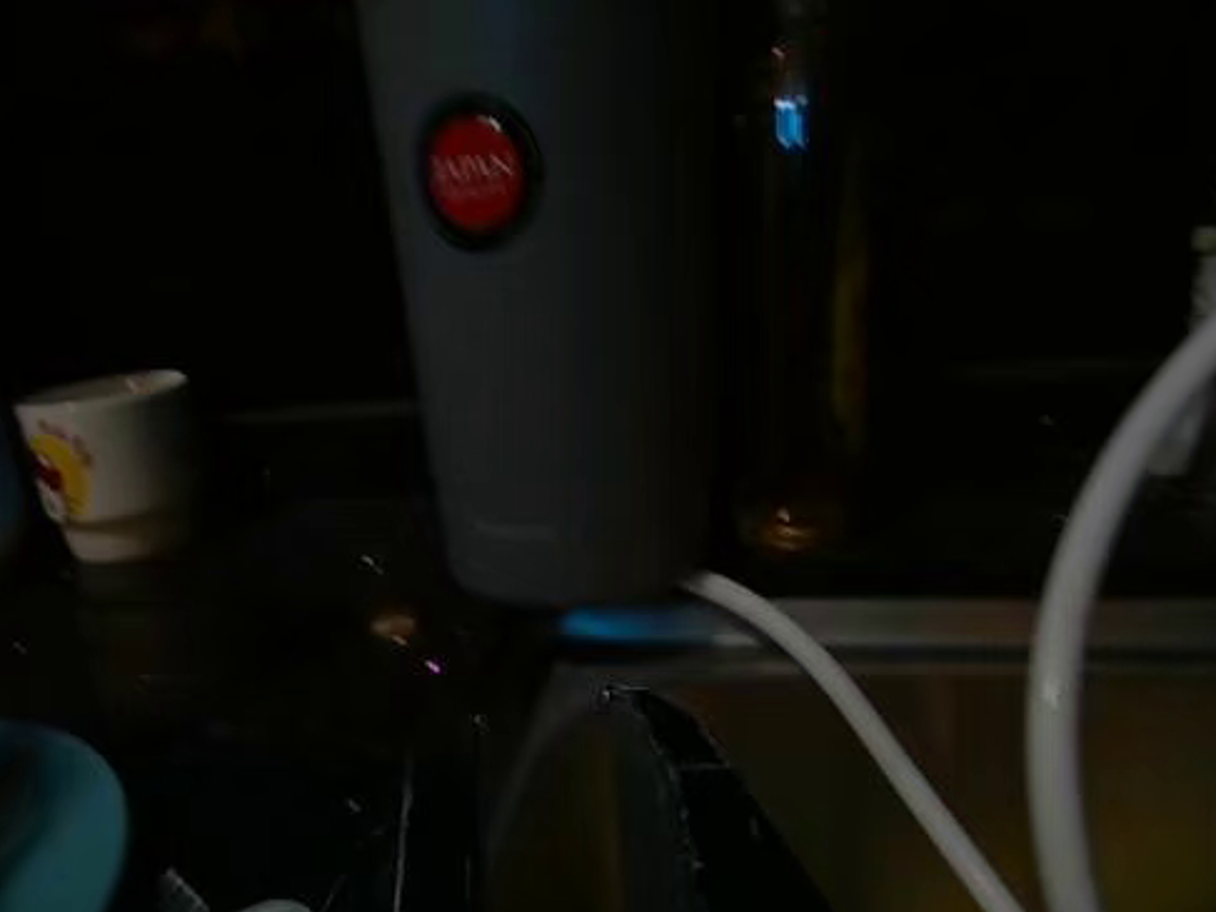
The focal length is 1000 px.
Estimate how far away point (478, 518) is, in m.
0.381
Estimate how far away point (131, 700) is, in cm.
35.3
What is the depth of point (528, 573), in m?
0.377
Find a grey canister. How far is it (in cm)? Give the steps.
Position in the image: (533, 271)
Edges: (405, 302), (715, 302)
Size in pixels = 715 - 405 = 310 px
Actual size ≈ 11.1 cm
Distance from the camera = focal length · actual size / size in pixels = 1000 · 11.1 / 310 = 35.8 cm
